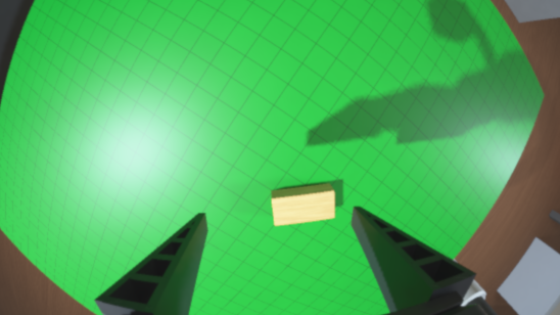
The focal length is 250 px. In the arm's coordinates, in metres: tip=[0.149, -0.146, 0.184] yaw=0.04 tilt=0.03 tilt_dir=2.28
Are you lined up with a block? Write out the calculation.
Block: pixel (302, 204)
Where the gripper would land: (274, 165)
Offset right in the picture ≈ 0.026 m
Offset up in the picture ≈ -0.032 m
Picture right, in the arm's axes = (cos(yaw), sin(yaw)) = (cos(0.04), sin(0.04)) = (0.999, 0.040)
Picture up, in the arm's axes = (-sin(yaw), cos(yaw)) = (-0.040, 0.999)
Move = offset right * picture right + offset up * picture up = 0.026 * (0.999, 0.040) + (-0.032) * (-0.040, 0.999) = (0.027, -0.031) m
Target = tip + move = (0.149, -0.146) + (0.027, -0.031) = (0.176, -0.177) m
Length of the move = sqrt(0.027^2 + (-0.031)^2) = 0.041 m
Lined up (within 0.02 m)? 0.041 >= 0.02, so no
